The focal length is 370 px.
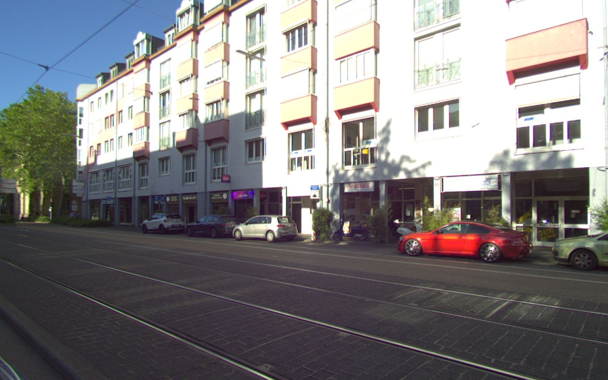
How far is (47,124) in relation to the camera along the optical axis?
168 feet

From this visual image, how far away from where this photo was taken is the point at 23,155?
5565 centimetres

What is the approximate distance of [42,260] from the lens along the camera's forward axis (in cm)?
1479

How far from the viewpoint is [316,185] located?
20941mm

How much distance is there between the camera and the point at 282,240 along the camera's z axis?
1964 cm

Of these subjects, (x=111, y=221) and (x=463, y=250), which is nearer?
(x=463, y=250)

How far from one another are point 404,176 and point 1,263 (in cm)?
1661

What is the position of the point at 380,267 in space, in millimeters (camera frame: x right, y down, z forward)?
(2858, 2798, 13562)

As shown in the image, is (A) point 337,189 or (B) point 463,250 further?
(A) point 337,189

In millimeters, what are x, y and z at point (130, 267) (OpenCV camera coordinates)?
(-5798, 2521, 12426)

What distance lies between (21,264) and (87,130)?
39512 mm

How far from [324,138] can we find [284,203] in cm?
468

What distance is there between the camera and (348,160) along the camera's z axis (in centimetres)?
1976

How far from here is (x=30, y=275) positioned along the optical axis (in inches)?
422

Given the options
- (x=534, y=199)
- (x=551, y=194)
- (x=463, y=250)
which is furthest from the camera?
(x=551, y=194)

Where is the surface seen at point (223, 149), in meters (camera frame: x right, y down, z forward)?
(-5.86, -2.91, 27.21)

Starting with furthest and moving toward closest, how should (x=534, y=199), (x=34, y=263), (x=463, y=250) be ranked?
(x=534, y=199) > (x=34, y=263) > (x=463, y=250)

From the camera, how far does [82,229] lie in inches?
1722

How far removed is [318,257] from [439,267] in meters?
5.79

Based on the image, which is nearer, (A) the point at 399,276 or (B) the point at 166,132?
(A) the point at 399,276

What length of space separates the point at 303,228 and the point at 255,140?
660 cm

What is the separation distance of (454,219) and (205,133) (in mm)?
18767

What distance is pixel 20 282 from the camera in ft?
31.5
